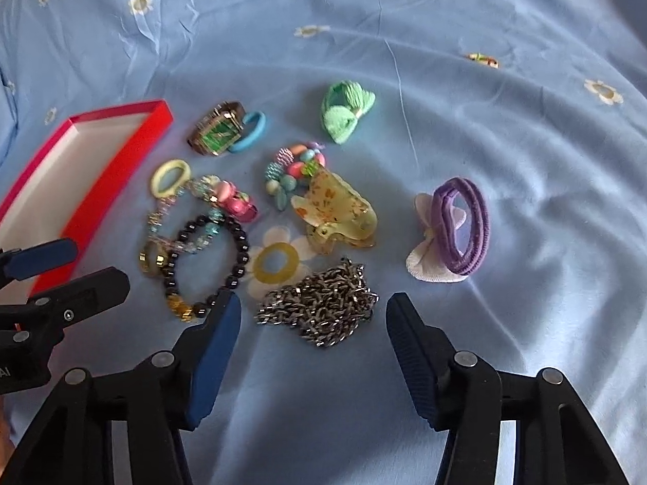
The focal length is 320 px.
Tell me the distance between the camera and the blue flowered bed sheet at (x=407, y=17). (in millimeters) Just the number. 308
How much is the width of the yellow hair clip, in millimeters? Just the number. 42
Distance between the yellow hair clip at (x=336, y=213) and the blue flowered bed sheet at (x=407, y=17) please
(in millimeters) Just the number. 298
